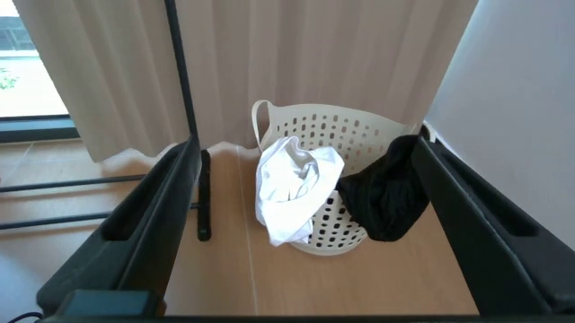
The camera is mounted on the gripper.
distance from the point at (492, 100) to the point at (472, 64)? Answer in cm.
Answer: approx 15.7 centimetres
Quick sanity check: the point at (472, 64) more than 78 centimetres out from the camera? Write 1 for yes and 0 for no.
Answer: 1
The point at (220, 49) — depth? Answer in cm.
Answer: Around 95.9 centimetres.
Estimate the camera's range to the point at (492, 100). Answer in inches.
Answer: It's 37.7 inches away.
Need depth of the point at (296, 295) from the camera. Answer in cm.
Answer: It's 77.5 centimetres away.
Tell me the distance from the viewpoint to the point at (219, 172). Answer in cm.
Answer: 112.2 centimetres, roughly.
